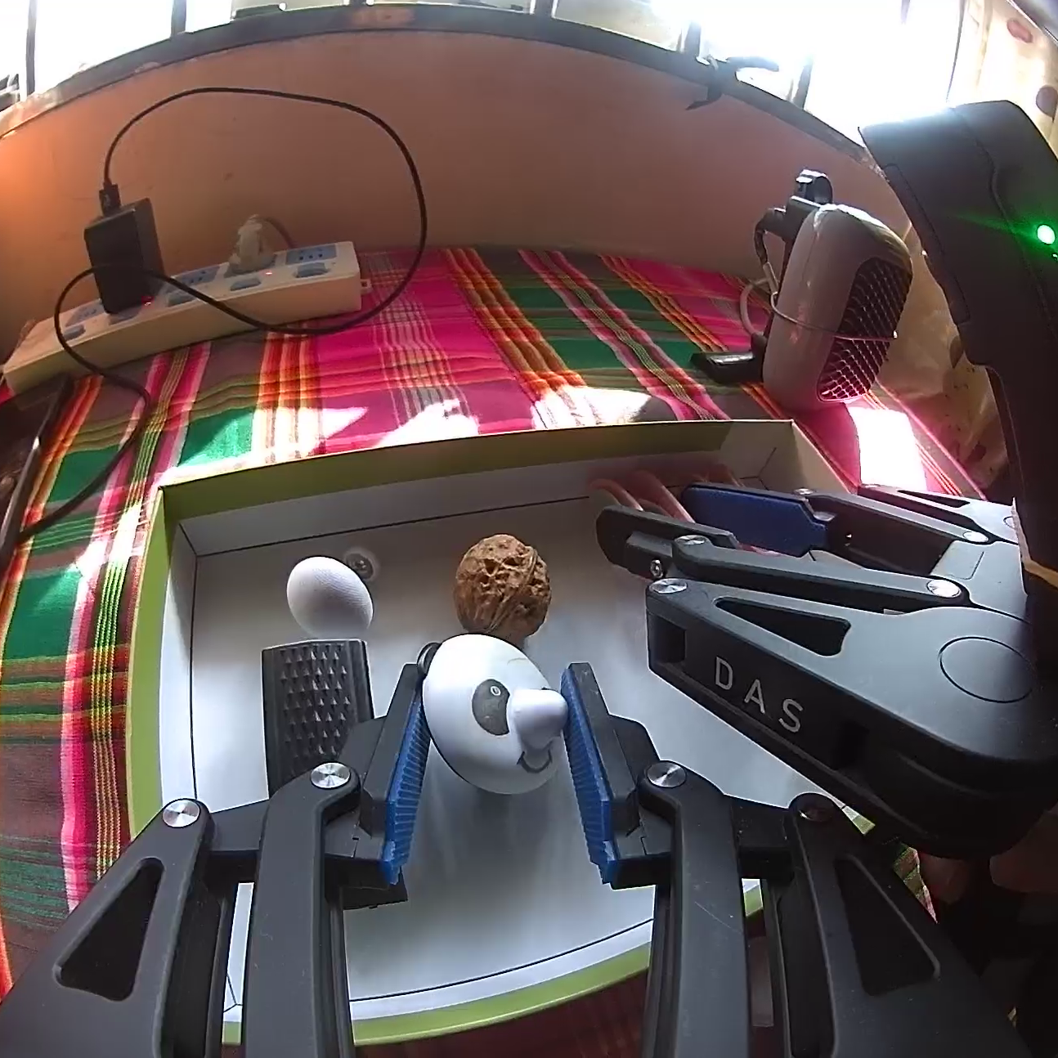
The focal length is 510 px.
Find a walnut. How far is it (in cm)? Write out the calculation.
Location: (501, 585)
Edge pixels: (455, 574), (550, 600)
Apparent size = sqrt((550 - 455)**2 + (600 - 574)**2) = 98 px
Physical size ~ 2.7 cm
Distance from the camera = focal length * physical size / apparent size = 510 * 2.7 / 98 = 14.1 cm
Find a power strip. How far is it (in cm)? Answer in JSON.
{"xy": [193, 307], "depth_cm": 22.8}
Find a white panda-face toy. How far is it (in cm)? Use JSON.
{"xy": [491, 719], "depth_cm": 10.2}
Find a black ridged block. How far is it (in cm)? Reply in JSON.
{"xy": [317, 707], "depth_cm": 10.7}
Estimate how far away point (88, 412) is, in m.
0.204
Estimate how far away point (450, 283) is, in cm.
31.1
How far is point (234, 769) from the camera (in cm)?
11.4
